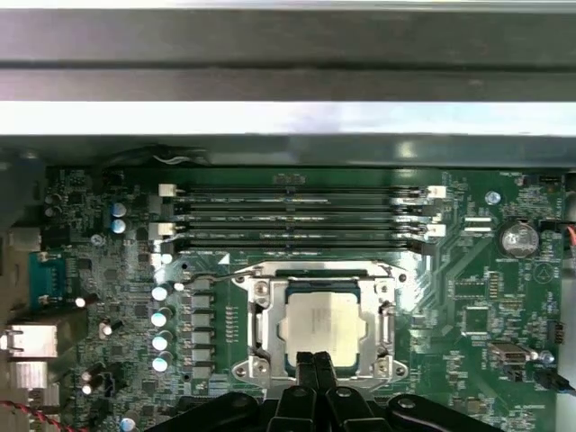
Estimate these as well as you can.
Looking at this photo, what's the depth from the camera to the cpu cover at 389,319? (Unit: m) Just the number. 0.202
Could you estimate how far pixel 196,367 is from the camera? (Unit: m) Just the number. 0.202
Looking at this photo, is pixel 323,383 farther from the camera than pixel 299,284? No
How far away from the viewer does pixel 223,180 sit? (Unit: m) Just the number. 0.203
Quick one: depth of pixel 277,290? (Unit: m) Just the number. 0.198
